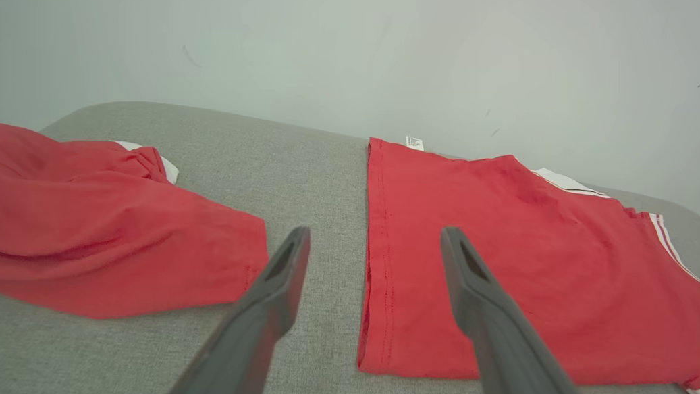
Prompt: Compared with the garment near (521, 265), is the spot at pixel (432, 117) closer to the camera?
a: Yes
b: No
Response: b

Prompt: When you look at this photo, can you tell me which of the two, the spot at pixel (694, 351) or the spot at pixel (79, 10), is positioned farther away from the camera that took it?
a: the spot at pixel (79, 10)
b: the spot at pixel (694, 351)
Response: a

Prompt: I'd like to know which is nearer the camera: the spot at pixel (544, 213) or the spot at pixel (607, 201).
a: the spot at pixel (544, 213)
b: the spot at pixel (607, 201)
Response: a

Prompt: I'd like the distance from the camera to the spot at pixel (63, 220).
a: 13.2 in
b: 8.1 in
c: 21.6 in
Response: b

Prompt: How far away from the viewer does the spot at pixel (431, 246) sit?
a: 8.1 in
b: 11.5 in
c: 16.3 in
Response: b

